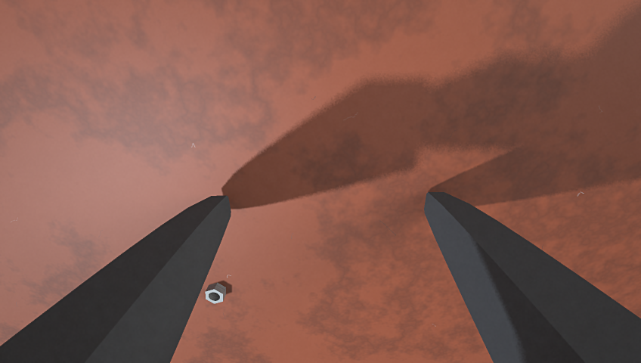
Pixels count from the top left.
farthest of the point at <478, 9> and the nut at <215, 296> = The nut at <215, 296>.
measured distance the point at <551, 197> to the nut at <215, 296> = 17.6 centimeters.
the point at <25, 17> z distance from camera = 10.6 centimeters.
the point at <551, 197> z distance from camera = 13.1 centimeters.
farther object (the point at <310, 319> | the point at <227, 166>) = The point at <310, 319>.
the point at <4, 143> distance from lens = 12.8 centimeters.
